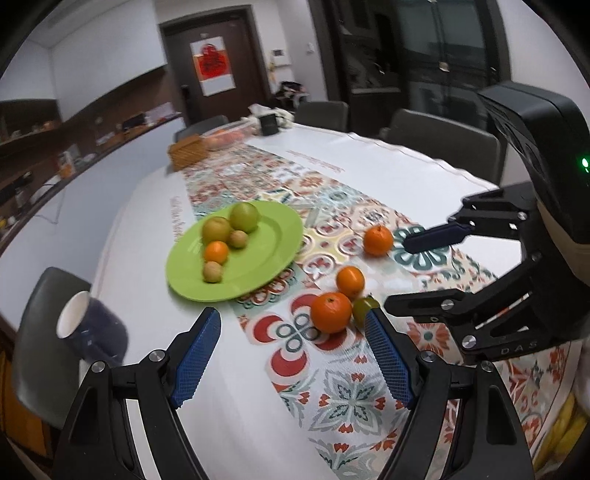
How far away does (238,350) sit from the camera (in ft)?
0.71

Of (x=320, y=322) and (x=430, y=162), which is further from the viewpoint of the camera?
(x=430, y=162)

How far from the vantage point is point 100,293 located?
33.0cm

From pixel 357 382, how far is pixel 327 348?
0.153ft

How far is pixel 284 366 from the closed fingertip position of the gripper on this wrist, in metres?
0.10

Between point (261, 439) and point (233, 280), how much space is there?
193 millimetres

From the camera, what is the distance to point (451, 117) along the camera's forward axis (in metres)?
1.65

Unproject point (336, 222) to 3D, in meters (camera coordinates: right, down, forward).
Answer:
(0.068, -0.045, 0.347)

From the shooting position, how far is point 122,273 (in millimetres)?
362

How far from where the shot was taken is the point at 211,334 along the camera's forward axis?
10.2 cm

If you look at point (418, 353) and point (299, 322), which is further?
point (299, 322)

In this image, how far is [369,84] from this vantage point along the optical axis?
2.25 metres

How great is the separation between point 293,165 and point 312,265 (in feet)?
1.21

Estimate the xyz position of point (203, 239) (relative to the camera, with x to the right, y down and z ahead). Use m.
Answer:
(-0.131, -0.018, 0.316)

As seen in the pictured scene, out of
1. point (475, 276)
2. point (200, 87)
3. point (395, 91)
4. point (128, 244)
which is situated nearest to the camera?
point (475, 276)

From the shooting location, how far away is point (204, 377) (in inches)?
7.75

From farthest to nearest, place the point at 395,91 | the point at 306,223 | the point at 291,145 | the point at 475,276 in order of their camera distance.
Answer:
the point at 395,91, the point at 291,145, the point at 306,223, the point at 475,276

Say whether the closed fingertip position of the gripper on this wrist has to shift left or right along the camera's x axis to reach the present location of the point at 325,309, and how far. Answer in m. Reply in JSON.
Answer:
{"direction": "right", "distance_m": 0.030}

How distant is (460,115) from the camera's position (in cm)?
154.3

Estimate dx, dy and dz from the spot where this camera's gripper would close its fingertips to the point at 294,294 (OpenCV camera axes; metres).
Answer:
(0.002, 0.015, 0.130)

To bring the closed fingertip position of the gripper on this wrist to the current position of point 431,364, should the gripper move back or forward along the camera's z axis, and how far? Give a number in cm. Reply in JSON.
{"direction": "back", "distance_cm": 6.5}

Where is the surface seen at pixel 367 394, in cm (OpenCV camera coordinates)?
(6.6, 12.4, 16.1)

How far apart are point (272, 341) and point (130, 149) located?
1.98 m

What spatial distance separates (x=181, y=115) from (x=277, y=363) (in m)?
2.11

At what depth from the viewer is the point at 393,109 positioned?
201.3 cm

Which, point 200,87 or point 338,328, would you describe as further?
point 200,87

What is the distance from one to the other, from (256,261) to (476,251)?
318 mm
